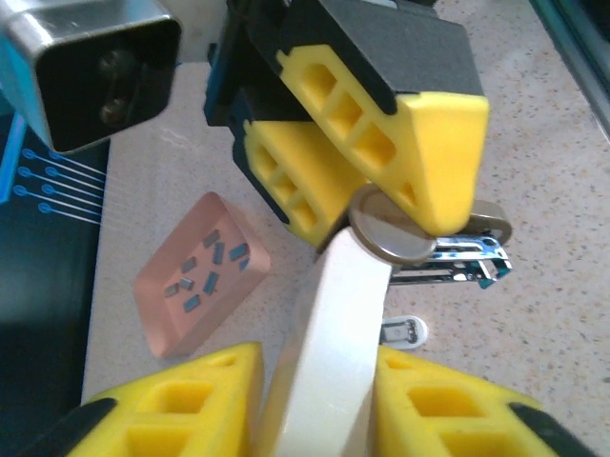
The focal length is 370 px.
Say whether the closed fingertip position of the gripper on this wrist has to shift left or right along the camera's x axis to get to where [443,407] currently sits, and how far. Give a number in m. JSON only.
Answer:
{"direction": "right", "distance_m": 0.025}

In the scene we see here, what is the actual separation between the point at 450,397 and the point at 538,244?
26.1 centimetres

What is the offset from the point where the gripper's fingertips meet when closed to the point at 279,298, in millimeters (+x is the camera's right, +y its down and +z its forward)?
(-29, 42, 310)

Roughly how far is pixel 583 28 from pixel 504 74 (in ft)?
0.209

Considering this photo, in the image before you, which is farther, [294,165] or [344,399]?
[294,165]

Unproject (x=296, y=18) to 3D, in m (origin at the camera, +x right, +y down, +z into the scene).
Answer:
(-0.002, -0.055, 0.096)

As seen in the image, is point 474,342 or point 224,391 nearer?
point 224,391

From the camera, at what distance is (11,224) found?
583mm

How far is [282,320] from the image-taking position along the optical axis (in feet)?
1.291

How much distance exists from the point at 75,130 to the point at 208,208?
0.367m

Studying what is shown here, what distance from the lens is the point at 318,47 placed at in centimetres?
9.5

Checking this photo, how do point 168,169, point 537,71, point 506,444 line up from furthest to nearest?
point 168,169 → point 537,71 → point 506,444

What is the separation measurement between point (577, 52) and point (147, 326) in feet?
1.702

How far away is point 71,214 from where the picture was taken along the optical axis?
669 millimetres

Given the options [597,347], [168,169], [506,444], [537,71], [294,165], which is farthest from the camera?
[168,169]

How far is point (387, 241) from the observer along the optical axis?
3.58 inches

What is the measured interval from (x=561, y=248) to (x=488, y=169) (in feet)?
0.282

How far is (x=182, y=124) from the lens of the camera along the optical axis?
0.619 meters

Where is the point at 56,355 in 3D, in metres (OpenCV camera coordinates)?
(-0.390, 0.201, 0.576)

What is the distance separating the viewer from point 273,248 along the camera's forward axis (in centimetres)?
42.9

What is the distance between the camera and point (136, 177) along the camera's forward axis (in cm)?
65.5

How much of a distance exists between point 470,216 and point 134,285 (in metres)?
0.474

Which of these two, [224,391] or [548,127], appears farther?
[548,127]

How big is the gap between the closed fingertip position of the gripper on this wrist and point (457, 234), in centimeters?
5.8

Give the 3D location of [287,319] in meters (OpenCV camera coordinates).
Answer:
(-0.018, 0.096, 0.390)

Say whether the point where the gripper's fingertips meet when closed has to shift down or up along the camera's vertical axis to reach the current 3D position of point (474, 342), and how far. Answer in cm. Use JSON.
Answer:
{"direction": "down", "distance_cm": 5.5}

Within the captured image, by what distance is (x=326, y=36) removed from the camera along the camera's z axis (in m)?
0.092
